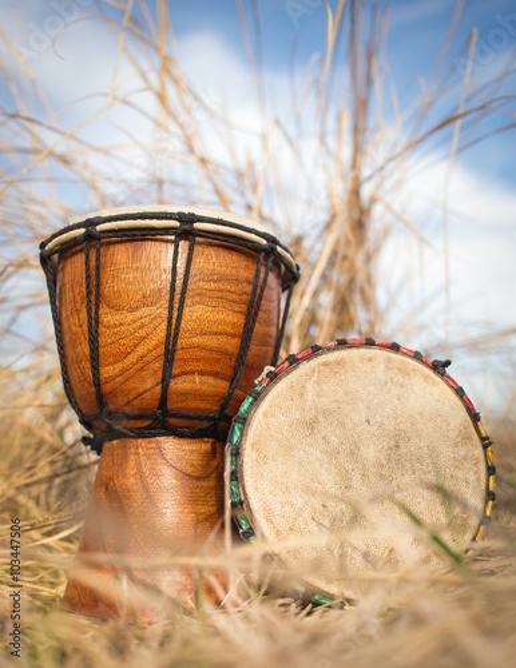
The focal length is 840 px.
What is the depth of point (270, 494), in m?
0.472
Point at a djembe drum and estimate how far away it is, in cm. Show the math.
Location: (161, 386)
Edge pixels: (137, 615), (177, 210)
Apparent span = √((177 − 137)² + (615 − 210)²) = 407 px
True span ≈ 25.2 cm
Distance = focal length × true span ÷ apparent span = 840 × 25.2 ÷ 407 = 52.0 cm
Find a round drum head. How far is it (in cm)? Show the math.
Location: (358, 465)
Edge pixels: (233, 457), (492, 470)
Apparent span = √((492 − 233)² + (470 − 457)²) = 259 px
True span ≈ 14.8 cm
Distance = focal length × true span ÷ apparent span = 840 × 14.8 ÷ 259 = 48.0 cm
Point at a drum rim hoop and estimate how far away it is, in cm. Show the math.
Location: (272, 381)
Edge pixels: (226, 458), (477, 413)
Apparent span = √((477 − 226)² + (458 − 413)²) = 255 px
True span ≈ 14.7 cm
Distance = focal length × true span ÷ apparent span = 840 × 14.7 ÷ 255 = 48.4 cm
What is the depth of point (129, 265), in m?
0.515
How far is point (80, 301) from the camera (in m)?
0.527
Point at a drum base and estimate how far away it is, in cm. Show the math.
Location: (151, 531)
Edge pixels: (118, 617), (186, 438)
Apparent span = √((186 − 118)² + (617 − 438)²) = 191 px
True span ≈ 11.6 cm
Distance = focal length × true span ÷ apparent span = 840 × 11.6 ÷ 191 = 51.0 cm
